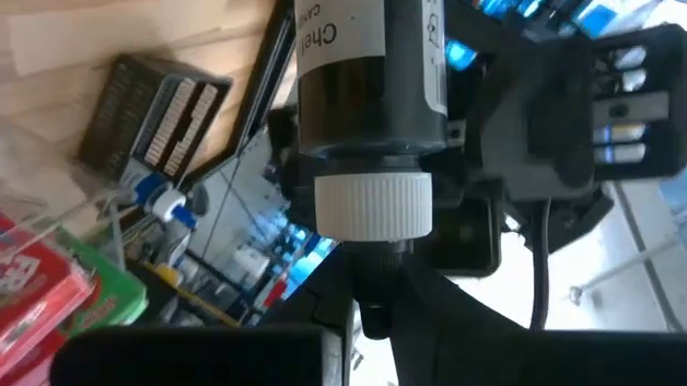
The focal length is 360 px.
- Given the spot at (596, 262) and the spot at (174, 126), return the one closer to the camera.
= spot at (174, 126)
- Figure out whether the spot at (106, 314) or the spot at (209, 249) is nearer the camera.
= spot at (106, 314)
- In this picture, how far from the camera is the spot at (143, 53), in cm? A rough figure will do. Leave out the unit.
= 31
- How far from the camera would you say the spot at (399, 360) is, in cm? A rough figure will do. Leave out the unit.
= 8
